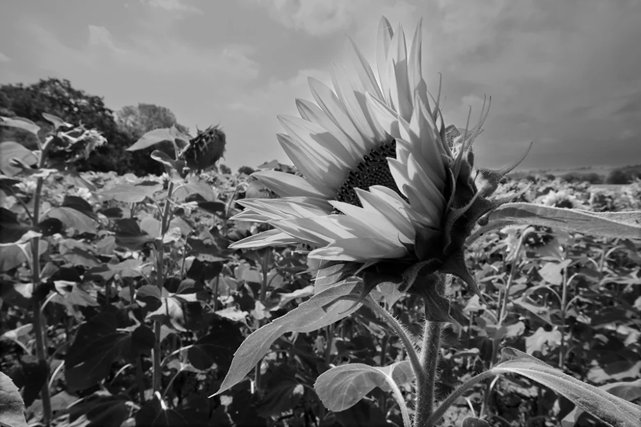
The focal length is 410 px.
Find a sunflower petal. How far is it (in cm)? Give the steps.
Location: (359, 250)
Edges: (308, 255), (405, 249)
Span in pixels = √((405 − 308)² + (255 − 249)²) = 97 px
Physical span ≈ 6.8 cm
Distance = focal length × physical span / span in pixels = 410 × 6.8 / 97 = 28.7 cm
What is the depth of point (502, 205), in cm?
29.9
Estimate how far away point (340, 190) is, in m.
0.42
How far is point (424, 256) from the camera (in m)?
0.29
